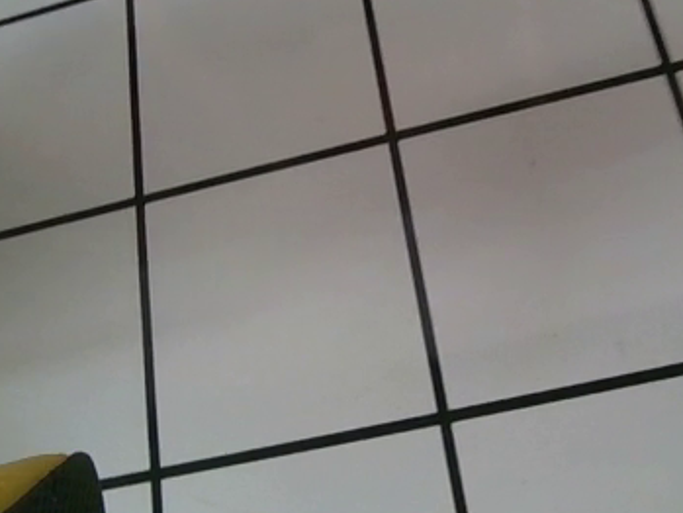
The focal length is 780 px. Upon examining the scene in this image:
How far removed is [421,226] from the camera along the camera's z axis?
267mm

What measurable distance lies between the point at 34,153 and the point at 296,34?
11.7 cm

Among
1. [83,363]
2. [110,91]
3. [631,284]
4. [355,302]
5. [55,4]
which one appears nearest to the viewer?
[631,284]

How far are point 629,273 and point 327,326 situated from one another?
10.2cm

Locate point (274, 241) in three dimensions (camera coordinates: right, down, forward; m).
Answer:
(-0.023, -0.006, 0.281)

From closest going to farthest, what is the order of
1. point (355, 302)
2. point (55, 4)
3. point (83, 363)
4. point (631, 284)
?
1. point (631, 284)
2. point (355, 302)
3. point (83, 363)
4. point (55, 4)

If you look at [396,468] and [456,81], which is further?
[456,81]

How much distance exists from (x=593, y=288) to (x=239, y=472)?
13.0 centimetres

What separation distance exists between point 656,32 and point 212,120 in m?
0.17

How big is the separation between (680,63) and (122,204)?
212 millimetres

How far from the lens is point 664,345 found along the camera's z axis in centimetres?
23.5

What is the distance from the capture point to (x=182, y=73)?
311 millimetres

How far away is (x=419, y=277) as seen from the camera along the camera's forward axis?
26.2cm

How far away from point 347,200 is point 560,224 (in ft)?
0.25

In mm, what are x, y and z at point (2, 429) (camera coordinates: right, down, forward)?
(-120, 61, 291)

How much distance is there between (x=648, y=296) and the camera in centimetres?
23.9

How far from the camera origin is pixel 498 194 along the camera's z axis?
262mm

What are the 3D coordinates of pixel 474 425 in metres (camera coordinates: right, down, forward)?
(0.042, 0.053, 0.245)

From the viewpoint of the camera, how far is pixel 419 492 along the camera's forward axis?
24.4 cm

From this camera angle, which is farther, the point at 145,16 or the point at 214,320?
the point at 145,16

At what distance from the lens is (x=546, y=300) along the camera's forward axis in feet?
0.81

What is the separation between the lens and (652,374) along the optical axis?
23.4cm

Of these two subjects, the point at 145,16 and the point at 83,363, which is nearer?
the point at 83,363
